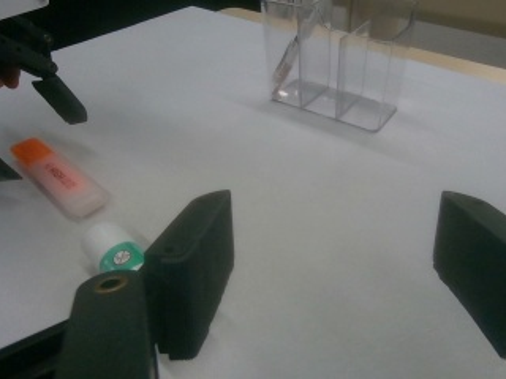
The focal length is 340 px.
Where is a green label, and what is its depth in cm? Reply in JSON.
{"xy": [122, 258], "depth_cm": 19.4}
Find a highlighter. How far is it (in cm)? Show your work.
Position in the image: (76, 193)
Edge pixels: (45, 190), (68, 163)
Size in the image = sqrt((68 - 45)^2 + (190 - 163)^2) = 35 px
Actual size ≈ 2.7 cm
Distance = focal length * actual size / size in the image = 340 * 2.7 / 35 = 26.2 cm
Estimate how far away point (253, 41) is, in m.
0.499
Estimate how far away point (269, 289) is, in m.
0.209
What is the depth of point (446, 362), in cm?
17.8
